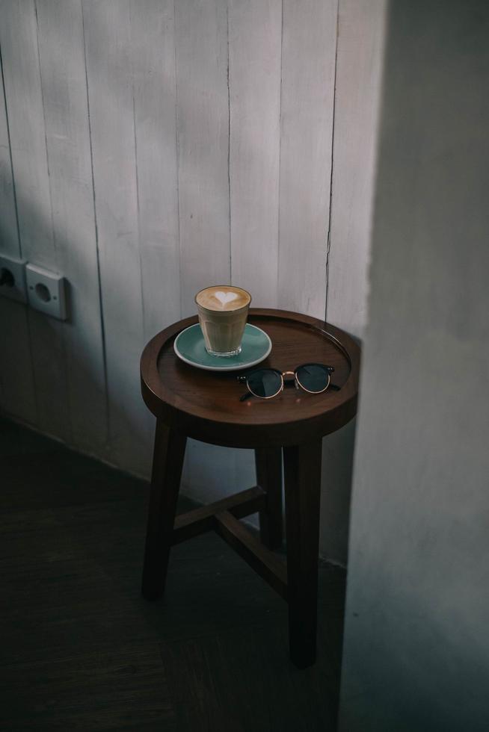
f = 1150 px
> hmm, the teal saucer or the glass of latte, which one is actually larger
the teal saucer
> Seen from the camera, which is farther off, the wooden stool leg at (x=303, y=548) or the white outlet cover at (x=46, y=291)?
the white outlet cover
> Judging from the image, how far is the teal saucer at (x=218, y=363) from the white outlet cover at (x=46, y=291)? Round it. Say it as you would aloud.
two feet
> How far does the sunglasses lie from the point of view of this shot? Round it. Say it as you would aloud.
five feet
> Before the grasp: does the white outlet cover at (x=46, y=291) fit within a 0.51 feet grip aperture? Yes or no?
yes
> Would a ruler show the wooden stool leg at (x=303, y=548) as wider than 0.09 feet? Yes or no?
yes
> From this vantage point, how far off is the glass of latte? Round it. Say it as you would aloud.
five feet
